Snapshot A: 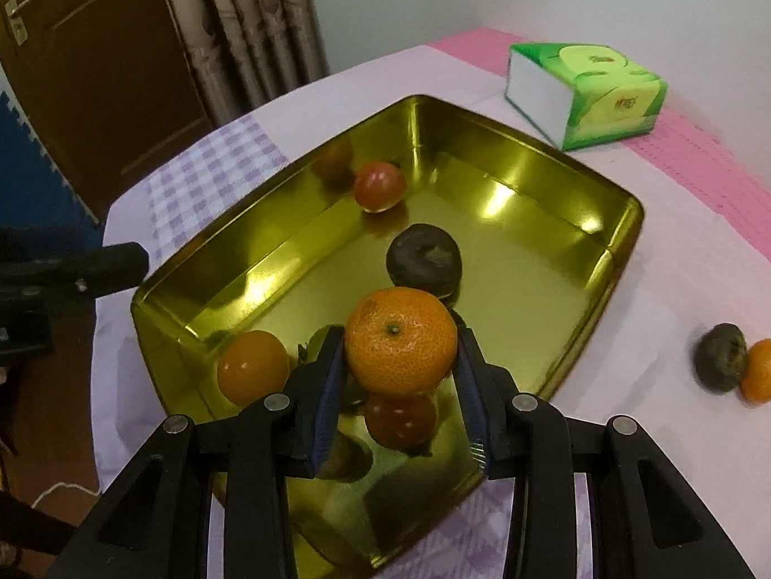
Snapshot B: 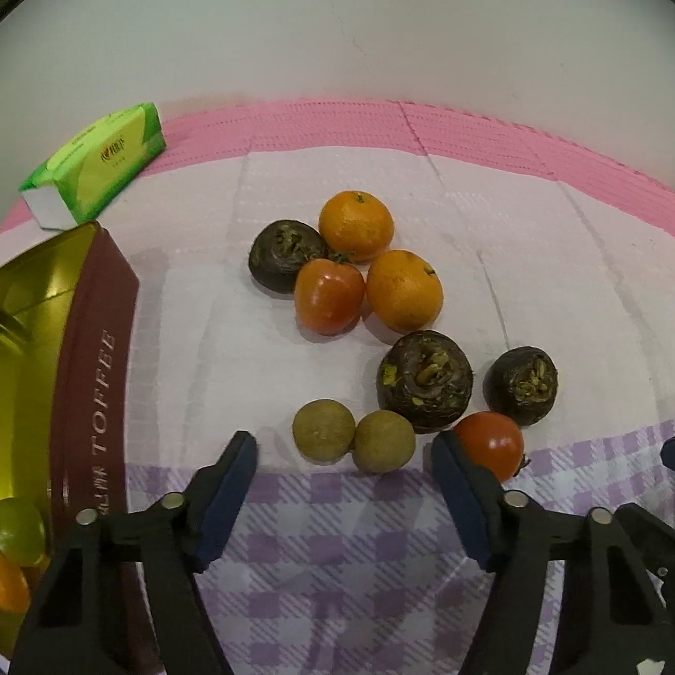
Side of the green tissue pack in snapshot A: right.
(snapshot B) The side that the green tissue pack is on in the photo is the left.
